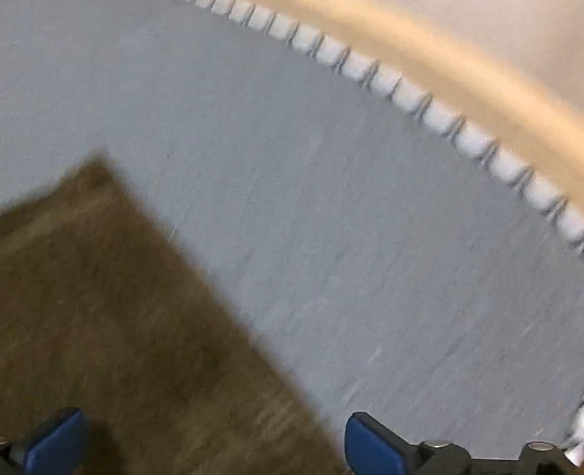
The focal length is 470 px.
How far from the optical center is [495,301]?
0.25 meters

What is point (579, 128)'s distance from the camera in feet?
1.12

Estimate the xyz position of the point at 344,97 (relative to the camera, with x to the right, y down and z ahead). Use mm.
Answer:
(46, -118, 385)

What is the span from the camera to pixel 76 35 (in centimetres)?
44.0

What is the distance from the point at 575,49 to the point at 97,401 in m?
0.76

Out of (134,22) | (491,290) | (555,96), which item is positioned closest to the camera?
(491,290)

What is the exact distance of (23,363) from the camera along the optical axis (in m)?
0.18

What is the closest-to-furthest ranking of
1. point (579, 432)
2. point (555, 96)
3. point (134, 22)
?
point (579, 432) < point (134, 22) < point (555, 96)

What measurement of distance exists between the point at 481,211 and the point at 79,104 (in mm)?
306

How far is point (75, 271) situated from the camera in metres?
0.22

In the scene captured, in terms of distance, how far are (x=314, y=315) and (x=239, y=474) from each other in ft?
0.28

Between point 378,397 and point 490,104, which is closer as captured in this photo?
point 378,397

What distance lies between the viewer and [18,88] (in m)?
0.35

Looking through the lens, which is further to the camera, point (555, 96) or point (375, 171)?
point (555, 96)

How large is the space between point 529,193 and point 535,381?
164 mm

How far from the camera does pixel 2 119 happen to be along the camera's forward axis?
317 mm

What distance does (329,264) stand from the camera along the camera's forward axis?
0.820 ft

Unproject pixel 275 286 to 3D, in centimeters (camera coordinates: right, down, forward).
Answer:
(-0.8, 2.4, 23.4)

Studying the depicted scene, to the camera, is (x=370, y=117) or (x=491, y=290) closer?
(x=491, y=290)

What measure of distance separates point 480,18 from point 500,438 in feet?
2.32

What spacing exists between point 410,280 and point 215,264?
0.10 meters

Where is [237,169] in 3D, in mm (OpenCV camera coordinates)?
(-34, -43, 295)

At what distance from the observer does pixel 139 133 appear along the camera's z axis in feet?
1.03
